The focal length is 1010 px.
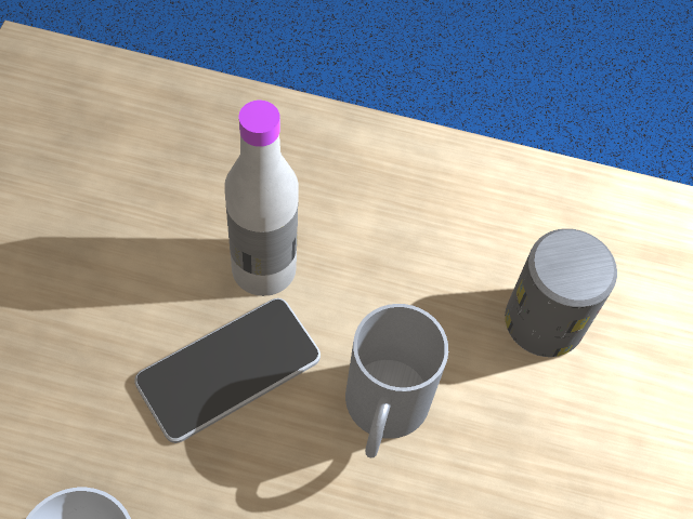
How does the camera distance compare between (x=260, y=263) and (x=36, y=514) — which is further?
(x=260, y=263)

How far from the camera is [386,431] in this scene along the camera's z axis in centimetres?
85.1

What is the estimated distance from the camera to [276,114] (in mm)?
740

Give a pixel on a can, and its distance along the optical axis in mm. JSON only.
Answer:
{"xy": [560, 292], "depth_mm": 819}

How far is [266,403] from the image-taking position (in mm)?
875

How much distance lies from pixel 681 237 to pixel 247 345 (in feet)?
1.43

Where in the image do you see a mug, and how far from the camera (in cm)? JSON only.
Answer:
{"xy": [396, 361], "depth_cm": 89.6}

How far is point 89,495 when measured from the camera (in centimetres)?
79.8

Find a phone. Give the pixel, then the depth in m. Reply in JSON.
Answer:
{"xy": [226, 370], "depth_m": 0.879}

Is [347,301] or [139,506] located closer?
[139,506]

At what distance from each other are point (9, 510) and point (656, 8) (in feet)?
5.96

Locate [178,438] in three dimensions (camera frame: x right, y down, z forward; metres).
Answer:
(-0.141, 0.150, 0.847)

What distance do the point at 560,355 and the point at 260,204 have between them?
0.31 meters

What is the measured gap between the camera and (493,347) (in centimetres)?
91.3

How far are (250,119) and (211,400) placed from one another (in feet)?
0.86

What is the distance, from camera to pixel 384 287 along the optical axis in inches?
36.89

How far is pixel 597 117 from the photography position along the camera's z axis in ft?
6.64

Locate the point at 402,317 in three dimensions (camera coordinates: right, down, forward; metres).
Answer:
(0.045, 0.047, 0.821)

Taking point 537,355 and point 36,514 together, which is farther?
point 537,355

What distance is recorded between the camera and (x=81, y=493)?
795mm

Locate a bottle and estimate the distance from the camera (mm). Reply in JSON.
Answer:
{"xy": [261, 205], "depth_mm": 797}
